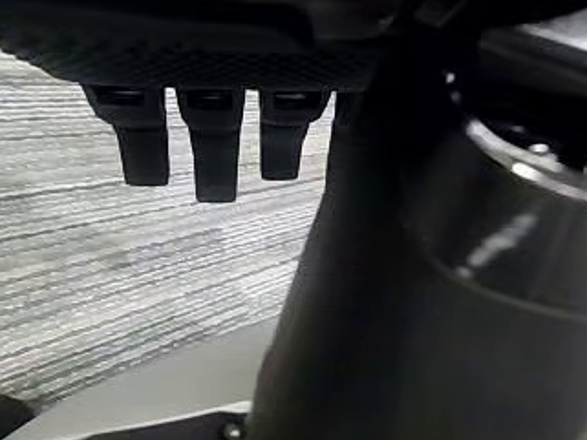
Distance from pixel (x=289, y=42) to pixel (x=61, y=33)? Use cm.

They're about 2.6 centimeters apart.

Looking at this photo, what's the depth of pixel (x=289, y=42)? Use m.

I'd estimate 0.064 meters.

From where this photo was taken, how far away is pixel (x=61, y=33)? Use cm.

The camera is 6.0 centimeters from pixel (x=61, y=33).

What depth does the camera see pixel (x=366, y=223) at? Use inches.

It's 2.3 inches away.

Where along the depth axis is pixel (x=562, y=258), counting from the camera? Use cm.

Maybe 5.2 centimeters.

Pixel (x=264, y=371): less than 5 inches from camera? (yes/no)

yes

